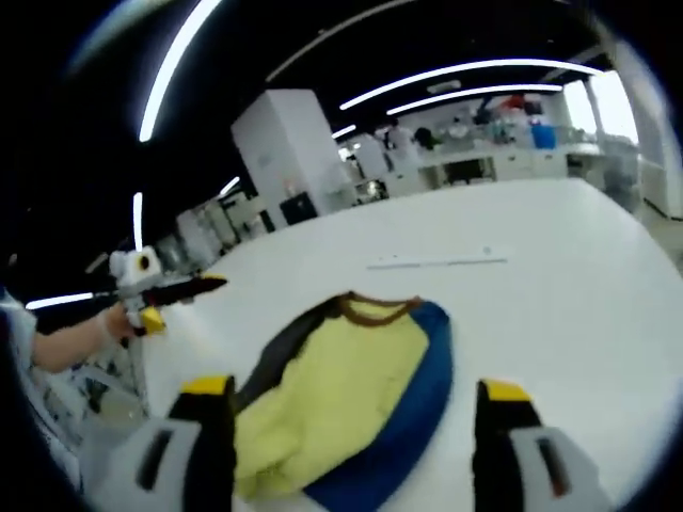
Distance, the surface at <257, 416> to the surface at <261, 185>? Reply in plain English.

3.4 meters

Compute the depth of the surface at <381, 281> in camera coordinates. Reply in plain English.

Close to 0.4 meters.

How far does the camera sit from the surface at <406, 148>? Reply in plain English.

2.1 meters.

What distance is the surface at <261, 185> from the camera at? Reply in plain English.

3.0 meters, roughly.

